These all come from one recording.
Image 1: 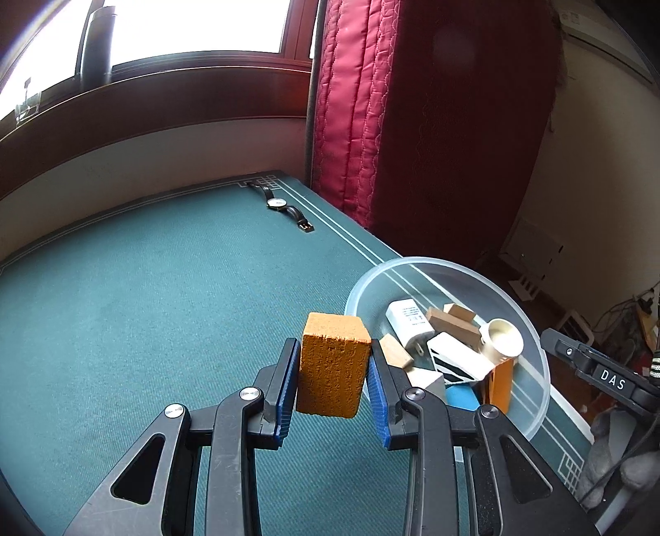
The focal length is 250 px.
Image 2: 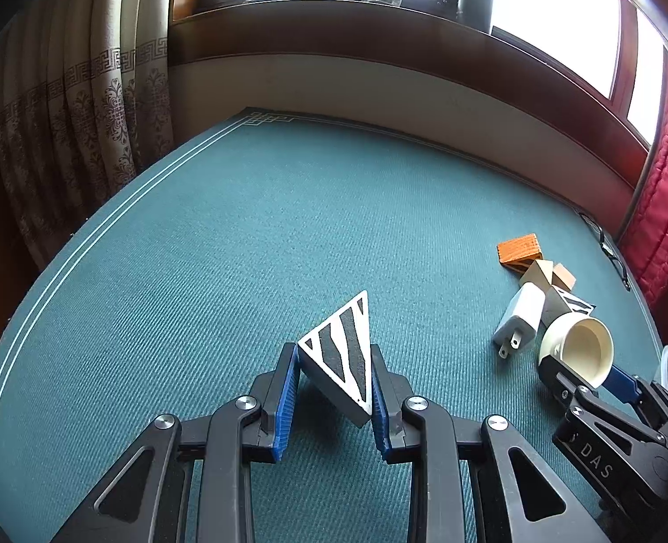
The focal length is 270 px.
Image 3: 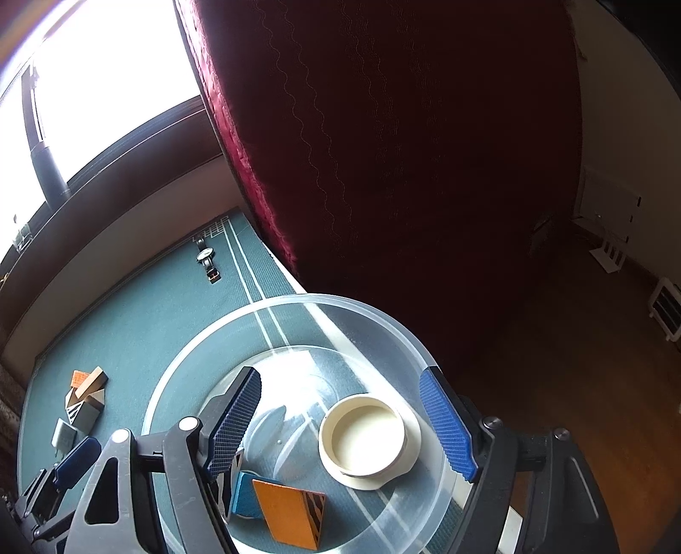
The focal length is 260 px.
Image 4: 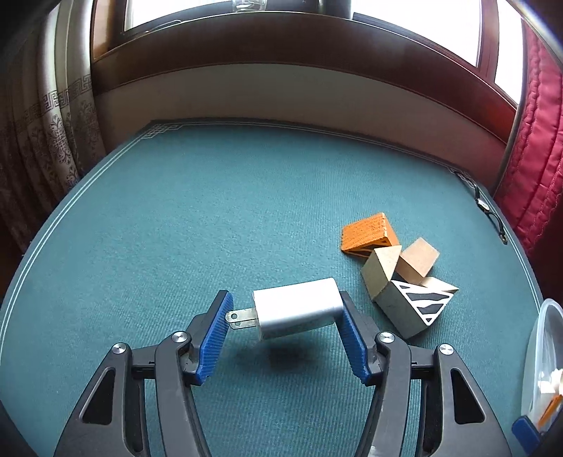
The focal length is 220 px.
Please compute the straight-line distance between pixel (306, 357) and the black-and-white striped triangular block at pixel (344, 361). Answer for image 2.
1.4 centimeters
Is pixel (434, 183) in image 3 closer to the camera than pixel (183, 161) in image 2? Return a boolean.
False
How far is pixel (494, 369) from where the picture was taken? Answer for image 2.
13.8 centimeters
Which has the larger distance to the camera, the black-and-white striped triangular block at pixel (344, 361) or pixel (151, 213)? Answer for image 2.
Pixel (151, 213)
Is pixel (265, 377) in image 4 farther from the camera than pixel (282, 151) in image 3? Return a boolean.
False
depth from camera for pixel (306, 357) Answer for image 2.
9.9 centimeters
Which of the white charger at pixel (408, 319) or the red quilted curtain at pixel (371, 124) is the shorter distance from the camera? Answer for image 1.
The white charger
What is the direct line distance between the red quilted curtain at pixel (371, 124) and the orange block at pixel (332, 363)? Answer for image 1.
33.0 centimeters
